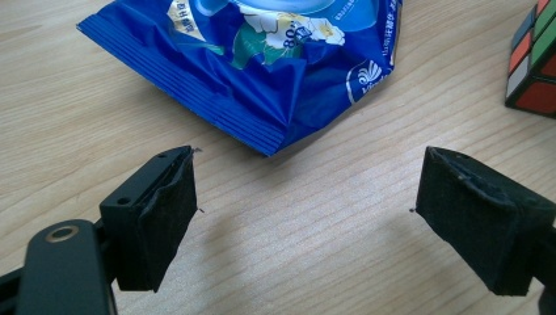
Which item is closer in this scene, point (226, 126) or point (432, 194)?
point (432, 194)

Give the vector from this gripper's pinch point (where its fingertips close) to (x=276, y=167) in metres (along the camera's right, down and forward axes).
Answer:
(-0.010, -0.003, 0.011)

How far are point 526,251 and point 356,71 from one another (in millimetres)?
98

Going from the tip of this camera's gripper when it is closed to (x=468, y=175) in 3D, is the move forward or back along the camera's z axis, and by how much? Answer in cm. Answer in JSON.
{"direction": "back", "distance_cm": 4.1}

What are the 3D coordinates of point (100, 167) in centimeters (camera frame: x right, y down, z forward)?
(-8.3, 0.5, 13.2)

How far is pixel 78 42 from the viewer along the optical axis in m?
0.189

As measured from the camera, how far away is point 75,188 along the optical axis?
0.418 feet

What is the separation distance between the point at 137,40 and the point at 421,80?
14.0 centimetres

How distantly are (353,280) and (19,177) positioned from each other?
156 millimetres

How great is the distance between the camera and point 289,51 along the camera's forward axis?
0.435 ft

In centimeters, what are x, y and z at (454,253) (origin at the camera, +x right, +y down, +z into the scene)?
(6.2, 3.4, 9.9)

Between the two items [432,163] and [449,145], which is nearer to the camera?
[432,163]

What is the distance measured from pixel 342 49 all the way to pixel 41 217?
15.5cm

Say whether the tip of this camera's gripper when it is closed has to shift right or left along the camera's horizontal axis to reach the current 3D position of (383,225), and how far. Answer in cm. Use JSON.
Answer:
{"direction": "right", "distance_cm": 3.0}

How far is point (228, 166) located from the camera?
0.126 m

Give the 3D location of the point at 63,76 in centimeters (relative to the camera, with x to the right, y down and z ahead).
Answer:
(-13.0, -4.9, 17.1)

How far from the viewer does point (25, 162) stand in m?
0.138

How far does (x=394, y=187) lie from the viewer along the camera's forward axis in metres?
0.114

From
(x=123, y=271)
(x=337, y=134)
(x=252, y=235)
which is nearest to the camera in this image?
(x=123, y=271)

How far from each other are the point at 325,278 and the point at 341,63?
96mm

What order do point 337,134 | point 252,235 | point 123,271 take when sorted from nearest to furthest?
point 123,271 → point 252,235 → point 337,134

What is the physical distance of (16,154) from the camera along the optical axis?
0.465 feet

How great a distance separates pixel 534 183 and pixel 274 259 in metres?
0.105

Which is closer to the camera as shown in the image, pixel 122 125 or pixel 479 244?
pixel 479 244

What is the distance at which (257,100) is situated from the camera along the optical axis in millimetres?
119

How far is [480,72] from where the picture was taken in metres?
0.143

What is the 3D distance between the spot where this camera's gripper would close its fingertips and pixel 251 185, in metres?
0.022
